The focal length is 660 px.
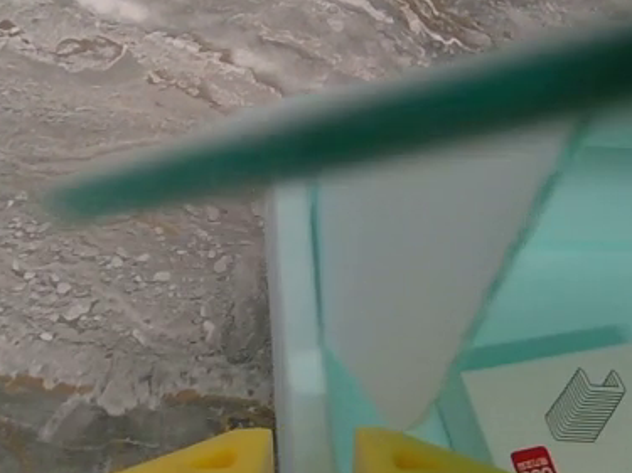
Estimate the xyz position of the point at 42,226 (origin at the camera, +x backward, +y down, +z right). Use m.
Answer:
(-0.175, -0.003, -0.073)

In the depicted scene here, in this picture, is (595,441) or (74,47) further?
(74,47)

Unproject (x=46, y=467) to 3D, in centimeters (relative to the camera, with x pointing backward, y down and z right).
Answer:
(-14.3, 5.0, -5.9)

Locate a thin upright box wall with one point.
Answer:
(295, 350)

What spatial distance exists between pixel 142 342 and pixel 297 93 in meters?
0.097

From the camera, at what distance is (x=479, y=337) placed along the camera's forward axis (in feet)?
0.555

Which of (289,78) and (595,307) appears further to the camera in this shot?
(289,78)

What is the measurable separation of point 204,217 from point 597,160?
10.3 cm

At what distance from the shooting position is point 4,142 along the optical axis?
0.188 meters

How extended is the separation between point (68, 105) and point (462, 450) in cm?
14.8

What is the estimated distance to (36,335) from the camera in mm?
159

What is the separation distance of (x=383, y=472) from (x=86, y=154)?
0.476 feet

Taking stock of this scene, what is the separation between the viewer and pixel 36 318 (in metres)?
0.161

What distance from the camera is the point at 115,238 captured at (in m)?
0.177

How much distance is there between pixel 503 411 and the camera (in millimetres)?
151

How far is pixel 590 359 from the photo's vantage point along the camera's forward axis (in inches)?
6.28

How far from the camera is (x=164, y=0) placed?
0.231 meters

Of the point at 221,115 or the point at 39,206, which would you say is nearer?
the point at 39,206
